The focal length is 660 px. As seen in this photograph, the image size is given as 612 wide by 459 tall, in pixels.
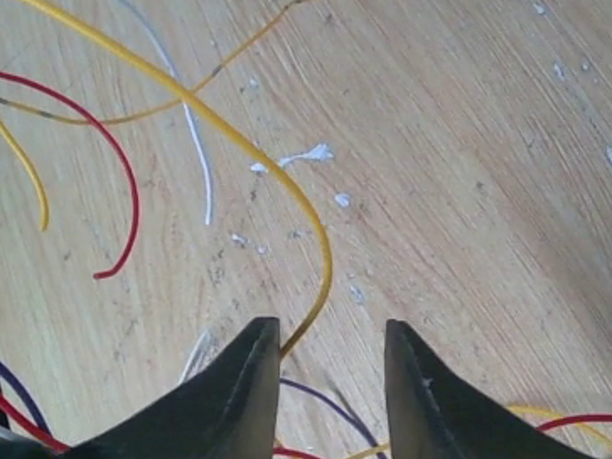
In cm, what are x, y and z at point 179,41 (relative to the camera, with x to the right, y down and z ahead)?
(-6.1, -9.2, 33.2)

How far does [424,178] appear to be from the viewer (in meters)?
0.25

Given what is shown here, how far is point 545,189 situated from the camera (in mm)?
223

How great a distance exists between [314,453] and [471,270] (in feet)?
0.29

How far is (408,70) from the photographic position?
0.26 meters

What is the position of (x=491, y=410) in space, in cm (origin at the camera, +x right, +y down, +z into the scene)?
(2.6, 2.5, 8.9)

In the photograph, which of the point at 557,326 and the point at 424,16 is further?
the point at 424,16

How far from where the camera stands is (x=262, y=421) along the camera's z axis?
10.9cm

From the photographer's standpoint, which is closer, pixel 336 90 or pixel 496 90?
pixel 496 90

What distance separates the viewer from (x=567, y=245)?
216 mm

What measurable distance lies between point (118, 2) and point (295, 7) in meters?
0.12

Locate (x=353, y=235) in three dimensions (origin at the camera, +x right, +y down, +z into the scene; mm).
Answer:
(19, 2, 258)

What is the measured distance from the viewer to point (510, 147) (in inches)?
9.18

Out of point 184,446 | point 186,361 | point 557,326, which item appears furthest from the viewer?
point 186,361

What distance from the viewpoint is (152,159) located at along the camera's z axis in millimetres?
323

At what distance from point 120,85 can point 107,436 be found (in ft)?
0.95

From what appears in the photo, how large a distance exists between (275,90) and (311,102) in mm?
20

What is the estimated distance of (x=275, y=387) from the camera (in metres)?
0.13

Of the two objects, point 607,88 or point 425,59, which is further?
point 425,59

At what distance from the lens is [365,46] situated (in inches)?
10.83

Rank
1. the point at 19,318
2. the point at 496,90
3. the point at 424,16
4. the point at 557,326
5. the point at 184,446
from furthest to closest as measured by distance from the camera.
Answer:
1. the point at 19,318
2. the point at 424,16
3. the point at 496,90
4. the point at 557,326
5. the point at 184,446

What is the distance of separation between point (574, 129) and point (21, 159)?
11.28 inches

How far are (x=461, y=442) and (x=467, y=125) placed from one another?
0.18 meters
